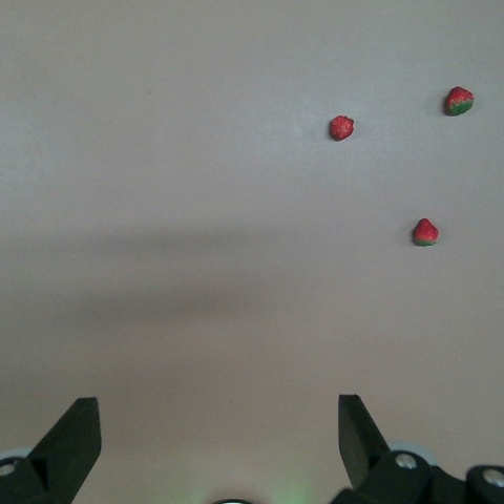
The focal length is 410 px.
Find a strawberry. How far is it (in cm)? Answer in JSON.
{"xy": [459, 100], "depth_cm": 53.3}
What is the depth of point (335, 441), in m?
0.662
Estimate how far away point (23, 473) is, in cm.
10.4
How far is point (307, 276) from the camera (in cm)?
61.1
